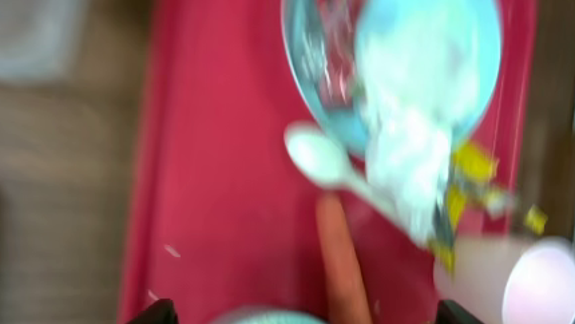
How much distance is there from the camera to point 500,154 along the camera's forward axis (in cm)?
36.6

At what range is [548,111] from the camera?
0.395 metres

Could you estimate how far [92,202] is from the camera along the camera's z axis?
26.5 cm

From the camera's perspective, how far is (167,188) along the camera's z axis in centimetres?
27.7

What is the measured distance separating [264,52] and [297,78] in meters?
0.034

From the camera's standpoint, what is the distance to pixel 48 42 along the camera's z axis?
9.99 inches

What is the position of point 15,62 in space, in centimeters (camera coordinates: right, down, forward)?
(-15.2, -5.6, 24.9)

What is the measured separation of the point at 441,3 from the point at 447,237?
0.599 ft

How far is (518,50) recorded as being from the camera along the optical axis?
36.4cm

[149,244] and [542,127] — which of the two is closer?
[149,244]

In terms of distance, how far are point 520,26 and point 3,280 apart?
16.61 inches

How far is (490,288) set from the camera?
27.9 centimetres

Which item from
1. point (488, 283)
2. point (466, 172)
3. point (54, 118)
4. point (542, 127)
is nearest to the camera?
point (54, 118)

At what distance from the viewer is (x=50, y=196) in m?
0.257

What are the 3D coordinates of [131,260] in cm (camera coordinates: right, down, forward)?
(-9.3, 5.9, 26.4)

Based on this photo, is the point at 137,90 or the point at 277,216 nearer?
the point at 137,90

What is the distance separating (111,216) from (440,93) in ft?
0.722

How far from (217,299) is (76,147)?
0.425ft

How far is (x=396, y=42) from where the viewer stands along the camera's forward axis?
294mm

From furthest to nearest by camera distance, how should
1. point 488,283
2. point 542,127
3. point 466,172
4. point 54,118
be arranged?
point 542,127 → point 466,172 → point 488,283 → point 54,118

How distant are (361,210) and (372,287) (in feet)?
0.200

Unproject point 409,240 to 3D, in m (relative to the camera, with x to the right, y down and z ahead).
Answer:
(0.098, 0.063, 0.341)

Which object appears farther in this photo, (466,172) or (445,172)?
(466,172)
